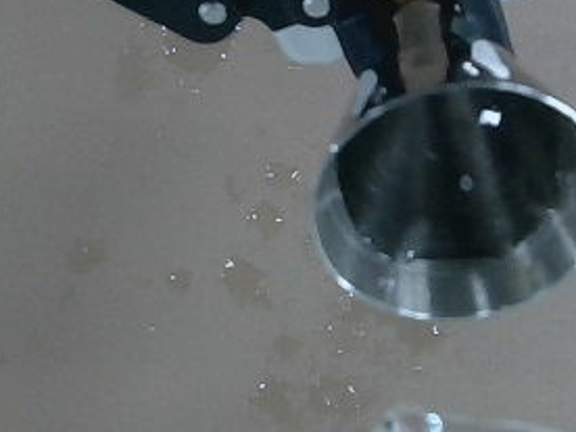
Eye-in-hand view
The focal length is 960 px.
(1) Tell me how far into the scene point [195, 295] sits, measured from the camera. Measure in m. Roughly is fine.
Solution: 0.39
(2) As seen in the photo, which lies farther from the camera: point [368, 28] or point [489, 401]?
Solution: point [489, 401]
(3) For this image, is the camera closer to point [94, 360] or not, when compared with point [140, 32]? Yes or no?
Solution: no
